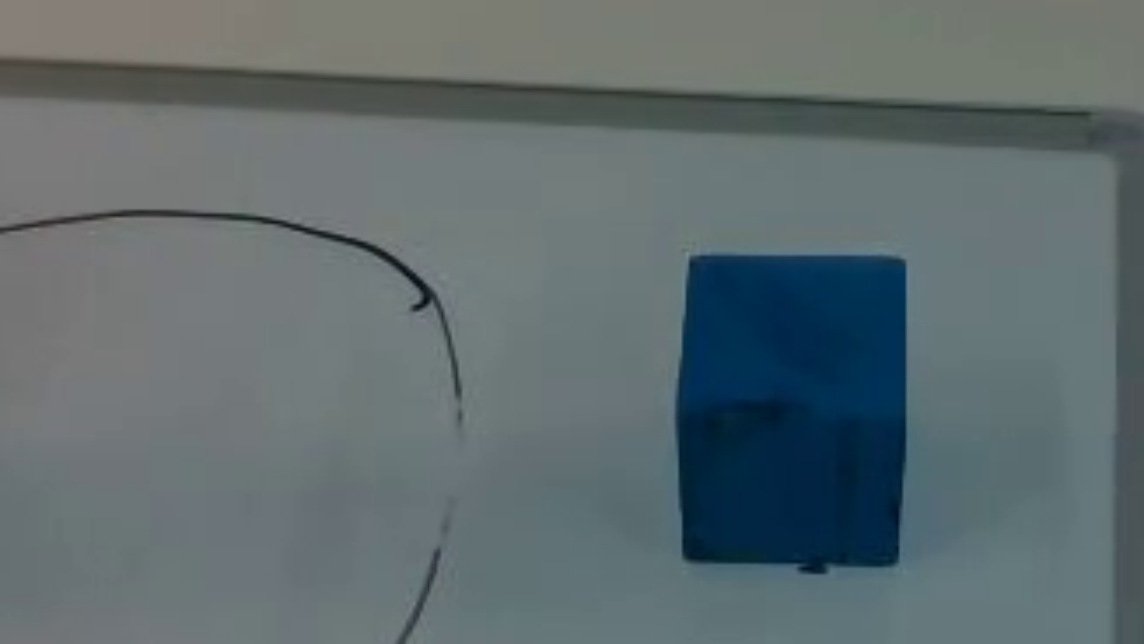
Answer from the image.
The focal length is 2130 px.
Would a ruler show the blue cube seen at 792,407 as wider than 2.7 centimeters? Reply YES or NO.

YES.

